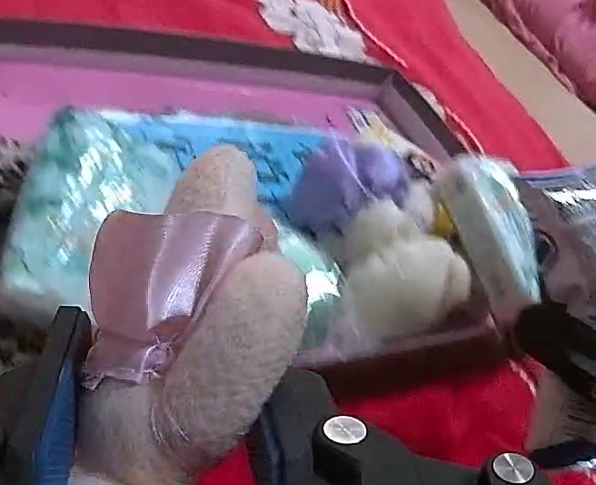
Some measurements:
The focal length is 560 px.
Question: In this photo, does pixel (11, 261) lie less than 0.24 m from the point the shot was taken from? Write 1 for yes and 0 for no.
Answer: 1

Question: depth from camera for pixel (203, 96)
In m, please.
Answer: About 0.340 m.

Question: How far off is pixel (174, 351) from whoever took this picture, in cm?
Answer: Around 9.2 cm.

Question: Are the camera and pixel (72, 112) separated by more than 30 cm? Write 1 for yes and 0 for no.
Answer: 0

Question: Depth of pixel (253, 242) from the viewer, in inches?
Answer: I'd estimate 3.9 in.

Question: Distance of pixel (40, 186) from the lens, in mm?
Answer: It's roughly 167 mm from the lens.

